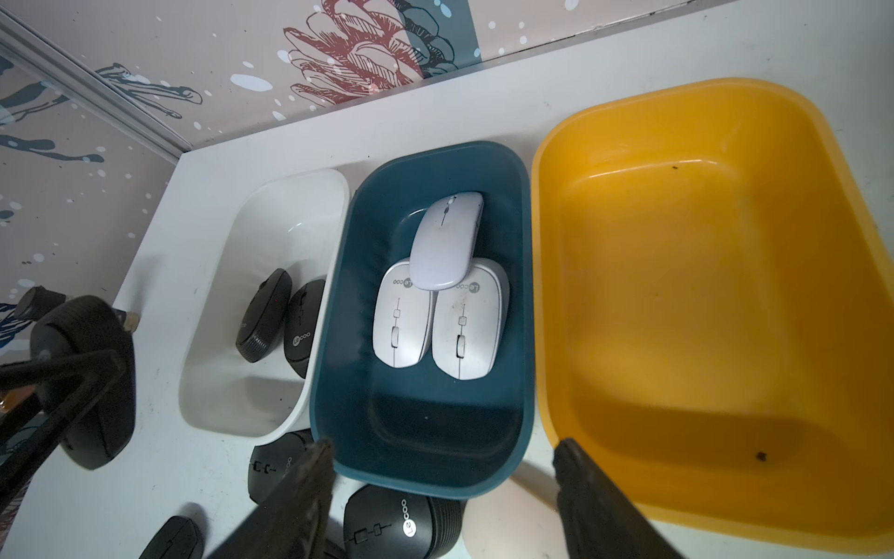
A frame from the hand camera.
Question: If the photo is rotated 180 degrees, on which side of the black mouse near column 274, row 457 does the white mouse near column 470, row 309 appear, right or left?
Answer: left

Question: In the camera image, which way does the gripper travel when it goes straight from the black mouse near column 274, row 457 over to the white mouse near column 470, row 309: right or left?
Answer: right

